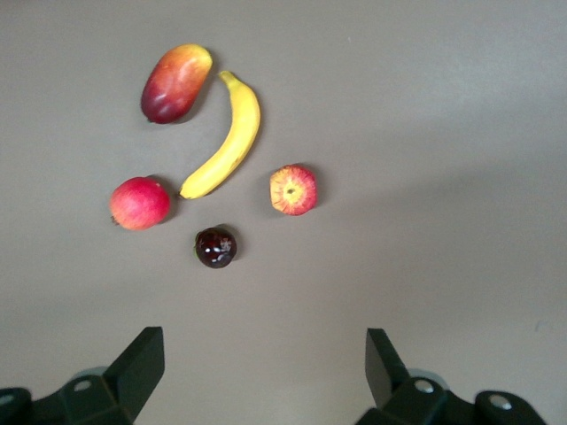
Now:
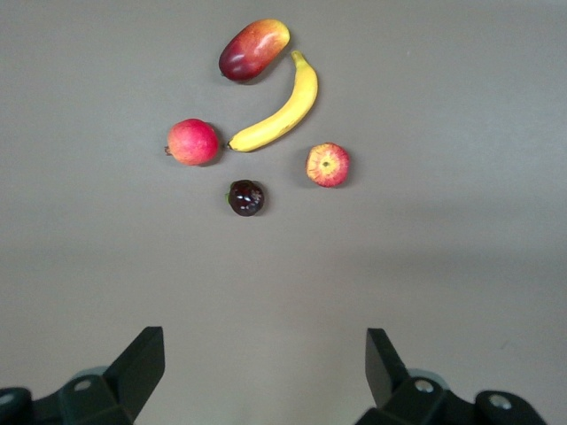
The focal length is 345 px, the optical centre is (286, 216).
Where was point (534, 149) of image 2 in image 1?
[518, 108]
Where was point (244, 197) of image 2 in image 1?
[212, 249]
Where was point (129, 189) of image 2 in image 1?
[90, 267]
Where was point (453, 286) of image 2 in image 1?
[466, 279]
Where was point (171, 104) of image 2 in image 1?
[106, 165]
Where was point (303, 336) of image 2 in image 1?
[320, 371]
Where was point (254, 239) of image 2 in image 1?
[239, 285]
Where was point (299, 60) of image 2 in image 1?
[229, 81]
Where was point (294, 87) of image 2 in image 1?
[232, 113]
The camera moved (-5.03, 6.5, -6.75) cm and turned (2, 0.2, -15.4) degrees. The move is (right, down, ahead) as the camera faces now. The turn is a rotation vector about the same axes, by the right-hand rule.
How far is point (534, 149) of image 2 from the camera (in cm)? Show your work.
In image 1: (518, 108)
Lens distortion: small
Without the rotation = (518, 108) rotated by (-2, -0.2, 15.4) degrees = (533, 186)
Shift in y = 186 - 149 = 37 px
Pixels from centre = 186 - 216 = -30 px
Depth = (focal length * move down - pixels from centre * move ahead) / shift = (345 * 6.5 - (-30) * (-6.75)) / 37 = (2242.5 - 202.5) / 37 = 2040 / 37 = 55.1 cm
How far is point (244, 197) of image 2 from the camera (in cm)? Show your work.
In image 1: (212, 249)
Lens distortion: small
Without the rotation = (212, 249) rotated by (-2, -0.2, 15.4) degrees = (203, 240)
Shift in y = 240 - 197 = 43 px
Pixels from centre = 240 - 216 = 24 px
Depth = (focal length * move down - pixels from centre * move ahead) / shift = (345 * 6.5 - 24 * (-6.75)) / 43 = (2242.5 - (-162)) / 43 = 2404.5 / 43 = 55.9 cm
